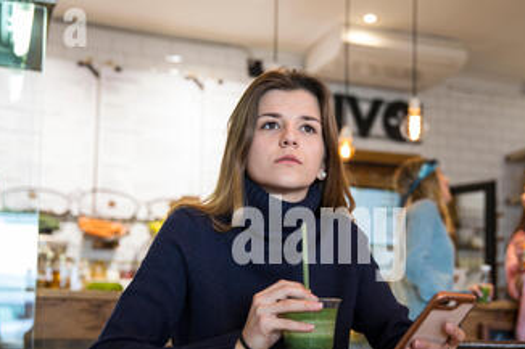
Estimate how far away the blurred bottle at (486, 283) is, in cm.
461.7
